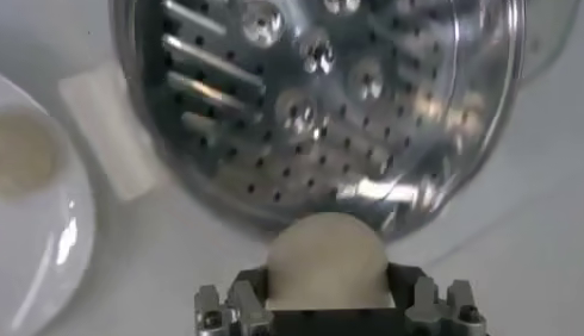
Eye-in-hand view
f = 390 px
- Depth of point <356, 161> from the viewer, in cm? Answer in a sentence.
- Point <356, 161> appears at a camera distance of 36 centimetres.
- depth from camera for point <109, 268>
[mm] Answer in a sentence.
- The depth of point <109, 268> is 452 millimetres.
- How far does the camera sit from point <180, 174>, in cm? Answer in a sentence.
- Relative to the camera, point <180, 174> sits at a depth of 26 centimetres.
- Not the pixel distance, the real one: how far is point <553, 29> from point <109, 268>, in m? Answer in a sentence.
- Between point <553, 29> and point <109, 268>, the distance is 0.71 metres.
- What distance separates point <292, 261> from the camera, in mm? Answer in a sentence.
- From the lens, point <292, 261> is about 227 millimetres away.
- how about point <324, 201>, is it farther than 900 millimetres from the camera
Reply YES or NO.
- NO
